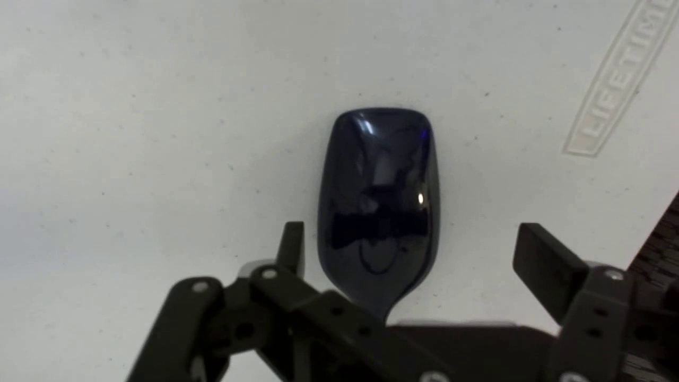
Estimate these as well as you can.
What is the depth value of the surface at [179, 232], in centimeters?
about 18.4 centimeters
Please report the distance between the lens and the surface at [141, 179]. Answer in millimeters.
about 175 millimeters
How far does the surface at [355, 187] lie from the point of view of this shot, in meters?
about 0.157 meters
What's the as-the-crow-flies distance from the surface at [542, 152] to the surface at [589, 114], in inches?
about 0.9 inches
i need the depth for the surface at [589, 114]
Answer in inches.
about 6.3 inches
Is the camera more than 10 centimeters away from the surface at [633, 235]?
yes
